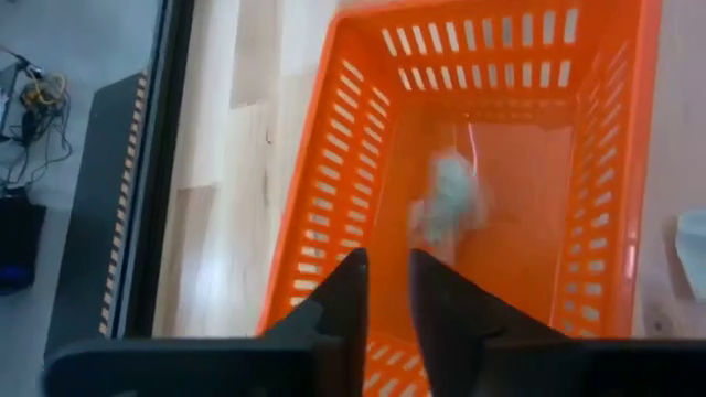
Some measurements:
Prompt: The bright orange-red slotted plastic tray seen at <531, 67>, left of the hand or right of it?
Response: right

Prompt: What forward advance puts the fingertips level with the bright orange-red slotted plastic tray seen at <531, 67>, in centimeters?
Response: roughly 6.5 cm

